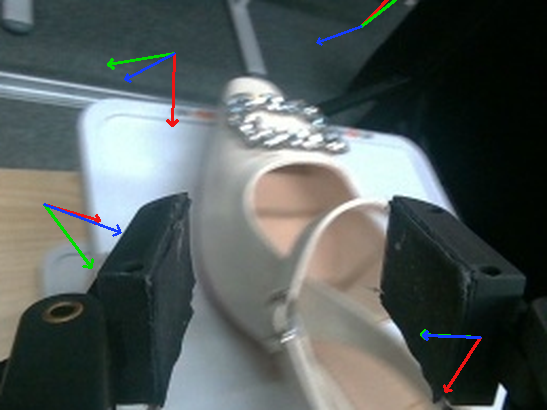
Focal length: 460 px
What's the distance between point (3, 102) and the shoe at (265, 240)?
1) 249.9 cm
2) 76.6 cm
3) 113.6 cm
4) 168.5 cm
3)
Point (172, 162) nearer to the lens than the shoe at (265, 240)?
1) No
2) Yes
1)
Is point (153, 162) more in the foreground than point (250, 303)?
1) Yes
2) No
2)
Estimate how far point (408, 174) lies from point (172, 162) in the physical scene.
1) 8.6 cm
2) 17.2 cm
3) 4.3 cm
2)
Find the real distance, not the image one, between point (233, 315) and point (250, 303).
1.3 cm
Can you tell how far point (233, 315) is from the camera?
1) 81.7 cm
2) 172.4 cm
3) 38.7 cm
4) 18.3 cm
4)
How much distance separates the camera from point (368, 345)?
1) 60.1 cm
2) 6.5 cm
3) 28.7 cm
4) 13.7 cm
4)
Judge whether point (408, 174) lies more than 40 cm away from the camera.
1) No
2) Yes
1)
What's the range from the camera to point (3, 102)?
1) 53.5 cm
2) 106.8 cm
2)
